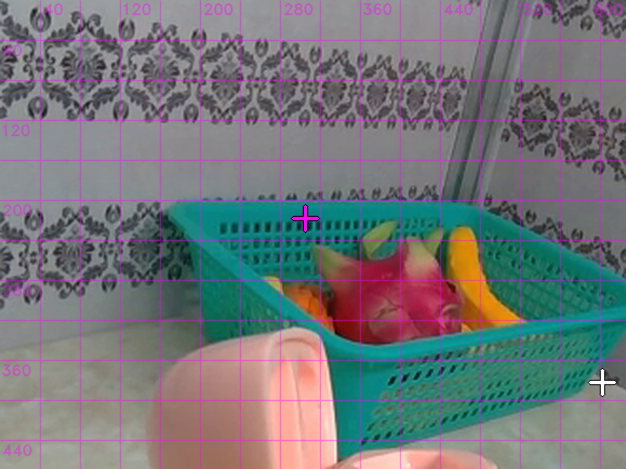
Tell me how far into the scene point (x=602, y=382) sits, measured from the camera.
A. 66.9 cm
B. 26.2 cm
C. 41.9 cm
A. 66.9 cm
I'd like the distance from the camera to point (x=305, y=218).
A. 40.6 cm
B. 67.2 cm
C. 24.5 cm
B. 67.2 cm
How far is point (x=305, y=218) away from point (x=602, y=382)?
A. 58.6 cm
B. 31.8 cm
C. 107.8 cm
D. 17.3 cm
B. 31.8 cm
